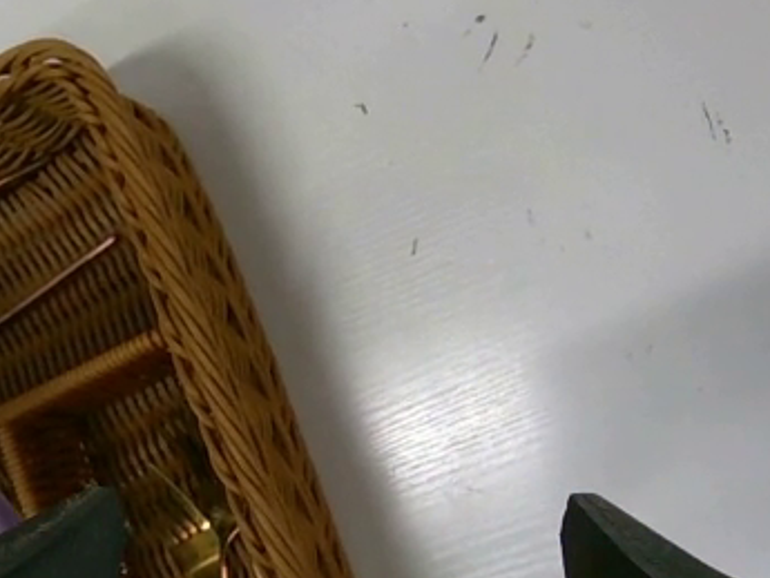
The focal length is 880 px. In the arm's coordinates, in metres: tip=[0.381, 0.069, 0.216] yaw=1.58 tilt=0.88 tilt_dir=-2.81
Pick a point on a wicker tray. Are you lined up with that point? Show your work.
Wicker tray: at (132, 378)
Spot straight below the gripper: (550, 425)
Gap right in the picture: about -0.162 m
Gap up in the picture: about 0.018 m
Picture right, in the arm's axes = (cos(yaw), sin(yaw)) = (cos(1.58), sin(1.58)) = (-0.009, 1.000)
Picture up, in the arm's axes = (-sin(yaw), cos(yaw)) = (-1.000, -0.009)
Move = gap right * picture right + gap up * picture up = -0.162 * (-0.009, 1.000) + 0.018 * (-1.000, -0.009) = (-0.017, -0.162) m
New position = tip + move = (0.381, 0.069) + (-0.017, -0.162) = (0.364, -0.093) m
Length of the move = sqrt((-0.017)^2 + (-0.162)^2) = 0.163 m
Lined up (within 0.02 m)? 0.163 >= 0.02, so no
